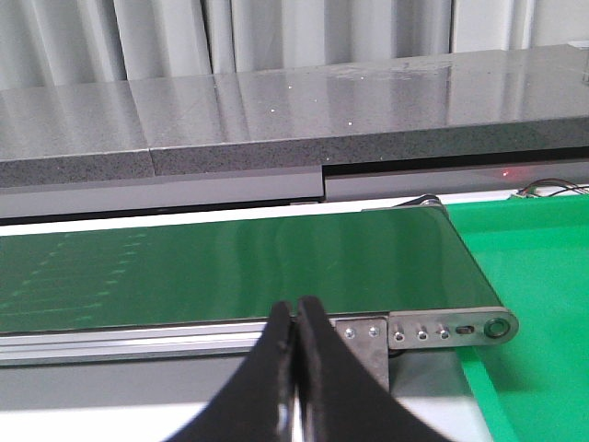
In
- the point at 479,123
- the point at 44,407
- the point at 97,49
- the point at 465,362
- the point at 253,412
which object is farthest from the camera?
the point at 97,49

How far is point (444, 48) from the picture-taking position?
1.15m

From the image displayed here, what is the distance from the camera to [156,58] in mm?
1221

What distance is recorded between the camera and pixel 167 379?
354 millimetres

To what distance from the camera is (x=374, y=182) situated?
2.009ft

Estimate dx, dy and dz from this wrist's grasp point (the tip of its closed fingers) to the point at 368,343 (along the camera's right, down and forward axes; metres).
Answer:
(0.048, 0.055, 0.183)

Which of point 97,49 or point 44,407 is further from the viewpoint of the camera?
point 97,49

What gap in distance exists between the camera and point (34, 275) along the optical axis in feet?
1.23

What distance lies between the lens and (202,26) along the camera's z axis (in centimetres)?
115.9

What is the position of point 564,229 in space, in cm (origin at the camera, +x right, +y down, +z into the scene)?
(29.3, 2.1, 49.2)

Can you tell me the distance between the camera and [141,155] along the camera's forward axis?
1.924ft

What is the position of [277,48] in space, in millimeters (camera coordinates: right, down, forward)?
(-38, -431, 1213)

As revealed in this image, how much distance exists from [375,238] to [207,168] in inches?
11.36

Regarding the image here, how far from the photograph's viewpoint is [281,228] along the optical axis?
0.41m

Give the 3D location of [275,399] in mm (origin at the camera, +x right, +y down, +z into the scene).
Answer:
(-2, 30, 71)

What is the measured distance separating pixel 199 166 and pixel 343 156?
18.8 centimetres

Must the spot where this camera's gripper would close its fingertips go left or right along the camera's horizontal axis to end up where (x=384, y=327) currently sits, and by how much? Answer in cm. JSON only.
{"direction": "right", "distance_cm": 5.7}

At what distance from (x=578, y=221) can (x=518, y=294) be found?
158 millimetres

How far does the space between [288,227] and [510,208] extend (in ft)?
0.84

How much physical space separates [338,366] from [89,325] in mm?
278

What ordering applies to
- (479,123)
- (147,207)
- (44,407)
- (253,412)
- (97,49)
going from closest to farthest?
(253,412) < (44,407) < (479,123) < (147,207) < (97,49)

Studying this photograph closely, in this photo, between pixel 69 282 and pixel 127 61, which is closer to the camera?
pixel 69 282

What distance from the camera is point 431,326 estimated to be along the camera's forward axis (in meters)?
0.29

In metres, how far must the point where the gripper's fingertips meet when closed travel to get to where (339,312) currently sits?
0.19

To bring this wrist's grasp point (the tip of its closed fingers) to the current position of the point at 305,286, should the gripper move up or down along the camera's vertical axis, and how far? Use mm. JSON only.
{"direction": "down", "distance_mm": 24}

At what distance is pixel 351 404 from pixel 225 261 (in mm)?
308

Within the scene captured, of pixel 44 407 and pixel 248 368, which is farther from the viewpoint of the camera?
pixel 44 407
